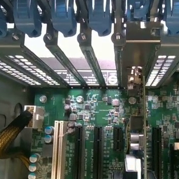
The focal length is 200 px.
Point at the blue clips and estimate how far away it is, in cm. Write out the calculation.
Pixel: (100, 11)
Endpoints: (88, 15), (110, 14)
Size in the image = √((110 - 88)² + (15 - 14)²) = 22 px
Physical size ≈ 1.1 cm
Distance = focal length × physical size / size in the image = 200 × 1.1 / 22 = 10.0 cm
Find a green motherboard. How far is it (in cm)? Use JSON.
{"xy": [103, 105], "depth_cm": 22.2}
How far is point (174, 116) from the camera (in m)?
0.218
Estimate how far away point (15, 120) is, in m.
0.161
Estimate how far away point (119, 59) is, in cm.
13.9
